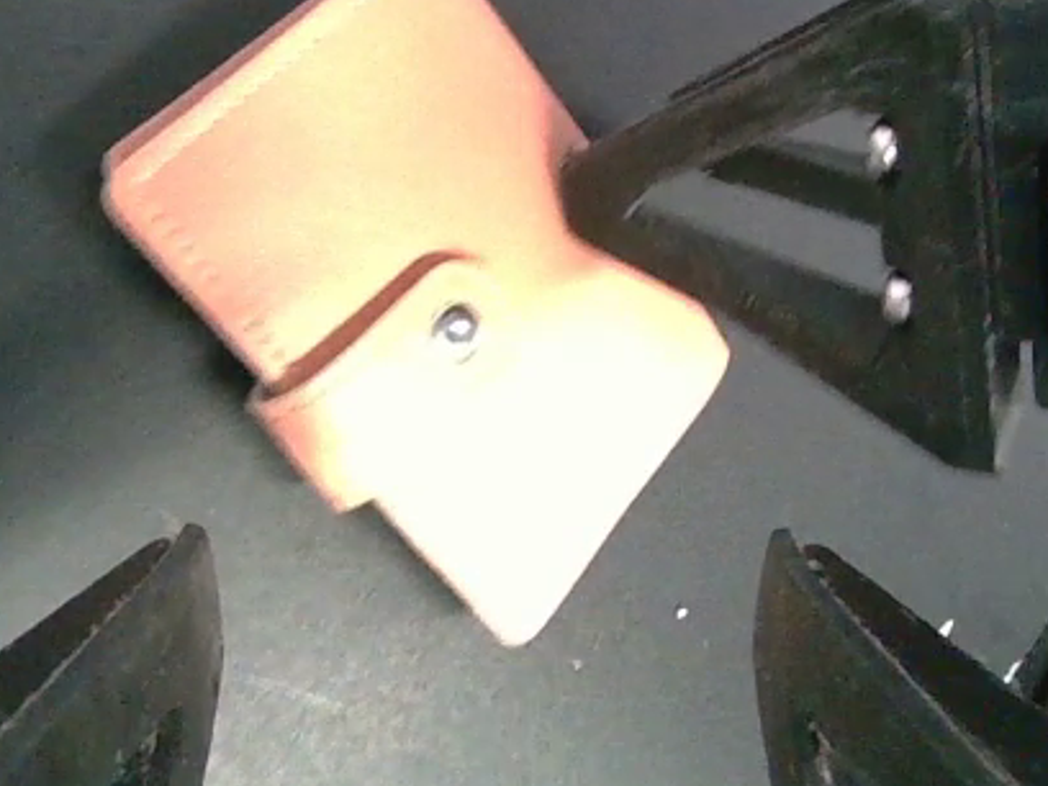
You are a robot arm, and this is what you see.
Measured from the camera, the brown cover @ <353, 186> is 6.3 in away.
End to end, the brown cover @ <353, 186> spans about 4.1 in.
